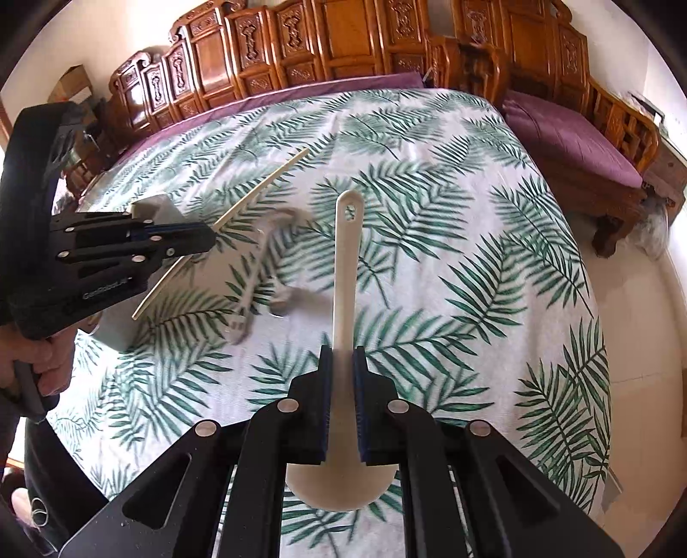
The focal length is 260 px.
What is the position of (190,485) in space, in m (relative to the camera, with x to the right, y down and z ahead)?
(-0.036, 0.046, 0.042)

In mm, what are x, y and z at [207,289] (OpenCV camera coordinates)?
(-139, -1, 249)

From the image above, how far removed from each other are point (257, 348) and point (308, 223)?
13.8 cm

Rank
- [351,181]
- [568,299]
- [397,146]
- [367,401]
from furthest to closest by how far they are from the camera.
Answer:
[397,146] > [351,181] > [568,299] > [367,401]

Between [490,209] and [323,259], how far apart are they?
187 mm

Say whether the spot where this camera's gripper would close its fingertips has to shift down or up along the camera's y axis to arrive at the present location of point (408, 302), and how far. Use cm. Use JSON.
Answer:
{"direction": "up", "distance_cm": 2.6}

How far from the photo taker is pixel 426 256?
0.227 metres

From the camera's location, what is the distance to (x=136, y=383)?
0.205 meters

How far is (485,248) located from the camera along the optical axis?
0.726 feet

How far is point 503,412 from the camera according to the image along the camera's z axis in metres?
0.150

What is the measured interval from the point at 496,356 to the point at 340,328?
13.0 cm

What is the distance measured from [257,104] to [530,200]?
3.547 ft

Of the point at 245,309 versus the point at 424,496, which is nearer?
the point at 424,496

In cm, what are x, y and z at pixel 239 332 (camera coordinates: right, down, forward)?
(-8.9, 3.7, 21.7)

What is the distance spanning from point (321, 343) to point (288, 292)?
5.8cm

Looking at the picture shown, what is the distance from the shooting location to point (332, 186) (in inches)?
11.70

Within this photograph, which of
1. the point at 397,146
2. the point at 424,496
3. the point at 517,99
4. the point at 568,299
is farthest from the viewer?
the point at 517,99

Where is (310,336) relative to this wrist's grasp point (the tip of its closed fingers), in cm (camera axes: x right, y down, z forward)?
(-2.6, 0.0, 7.7)

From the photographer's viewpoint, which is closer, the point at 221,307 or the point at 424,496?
the point at 424,496

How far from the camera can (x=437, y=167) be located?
0.290m

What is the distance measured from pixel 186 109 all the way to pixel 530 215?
1667 millimetres

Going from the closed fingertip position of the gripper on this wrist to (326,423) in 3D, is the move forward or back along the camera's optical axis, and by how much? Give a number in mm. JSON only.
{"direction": "back", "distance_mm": 54}

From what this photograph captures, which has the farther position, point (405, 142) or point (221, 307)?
point (405, 142)

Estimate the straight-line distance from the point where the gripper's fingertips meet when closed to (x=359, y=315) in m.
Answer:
0.082

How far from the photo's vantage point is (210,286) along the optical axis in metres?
0.250

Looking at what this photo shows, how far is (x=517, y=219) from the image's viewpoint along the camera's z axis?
0.763 ft

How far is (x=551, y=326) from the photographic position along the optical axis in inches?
6.79
